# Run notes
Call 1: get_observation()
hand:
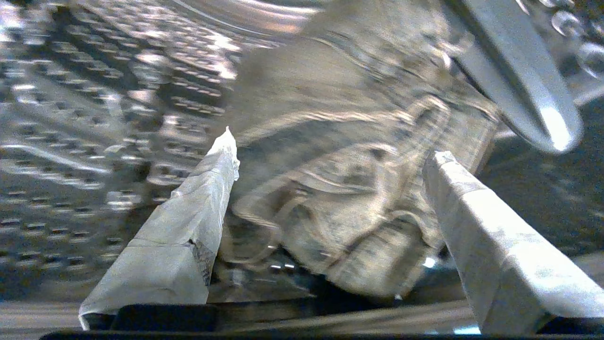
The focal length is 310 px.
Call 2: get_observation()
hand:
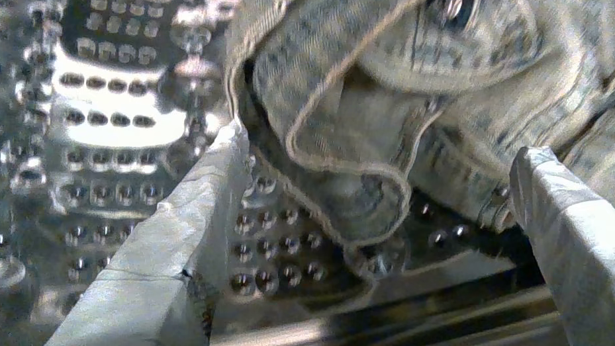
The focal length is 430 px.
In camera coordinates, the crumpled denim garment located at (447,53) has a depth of 18 cm.
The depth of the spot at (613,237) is 8 cm.
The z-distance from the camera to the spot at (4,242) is 20 cm.
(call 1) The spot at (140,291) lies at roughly 6 cm from the camera.
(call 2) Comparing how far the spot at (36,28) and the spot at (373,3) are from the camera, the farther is the spot at (36,28).
